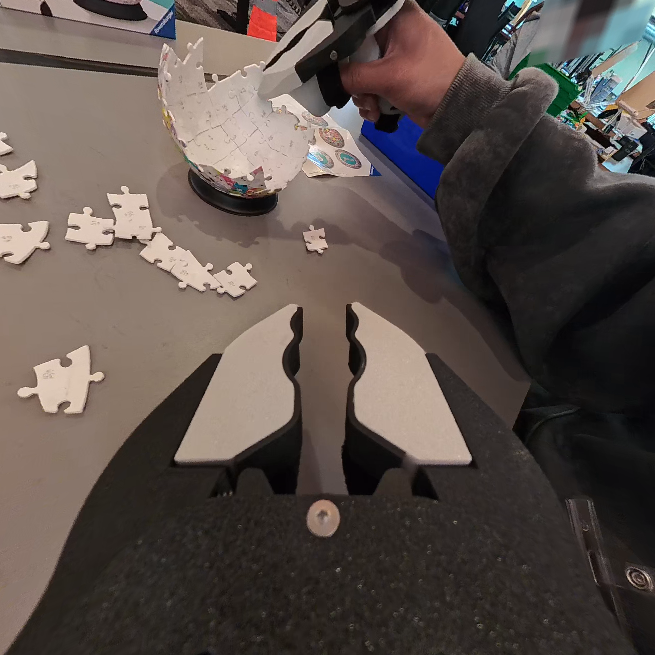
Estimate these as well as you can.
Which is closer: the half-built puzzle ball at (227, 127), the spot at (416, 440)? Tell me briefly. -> It's the spot at (416, 440).
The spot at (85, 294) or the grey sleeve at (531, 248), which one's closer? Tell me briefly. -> That's the spot at (85, 294).
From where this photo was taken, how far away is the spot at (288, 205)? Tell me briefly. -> About 316 mm from the camera.
